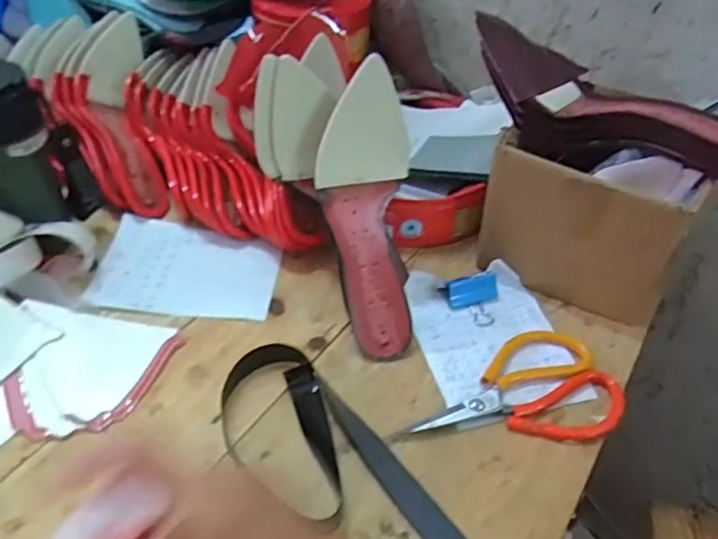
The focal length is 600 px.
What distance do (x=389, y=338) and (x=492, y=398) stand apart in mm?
103

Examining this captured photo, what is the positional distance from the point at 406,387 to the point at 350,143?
0.230 metres

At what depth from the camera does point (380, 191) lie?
22.78 inches

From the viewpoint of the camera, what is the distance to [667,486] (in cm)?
90.7

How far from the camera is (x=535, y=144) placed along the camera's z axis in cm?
57.0

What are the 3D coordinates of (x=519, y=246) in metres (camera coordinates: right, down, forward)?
(0.158, -0.022, 0.591)

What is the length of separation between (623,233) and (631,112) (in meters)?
0.116

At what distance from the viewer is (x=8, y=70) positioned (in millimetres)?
541

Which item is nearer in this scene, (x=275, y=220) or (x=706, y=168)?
(x=706, y=168)

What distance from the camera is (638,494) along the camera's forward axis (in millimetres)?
927

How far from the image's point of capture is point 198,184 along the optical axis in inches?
25.71

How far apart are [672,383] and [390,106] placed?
24.04 inches

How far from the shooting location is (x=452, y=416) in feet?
1.606

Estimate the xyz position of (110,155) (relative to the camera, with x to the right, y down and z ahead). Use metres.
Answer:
(-0.274, -0.126, 0.661)

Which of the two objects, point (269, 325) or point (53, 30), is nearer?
point (269, 325)

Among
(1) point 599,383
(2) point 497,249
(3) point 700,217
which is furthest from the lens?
(3) point 700,217

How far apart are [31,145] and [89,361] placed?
203mm

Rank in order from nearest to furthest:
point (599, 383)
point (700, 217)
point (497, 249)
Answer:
1. point (599, 383)
2. point (497, 249)
3. point (700, 217)

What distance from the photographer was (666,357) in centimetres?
85.5

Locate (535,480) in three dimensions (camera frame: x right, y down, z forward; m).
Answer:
(0.134, 0.160, 0.454)

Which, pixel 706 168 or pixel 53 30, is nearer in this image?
pixel 706 168

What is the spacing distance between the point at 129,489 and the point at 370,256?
33.9 centimetres

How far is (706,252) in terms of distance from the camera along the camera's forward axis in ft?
2.395
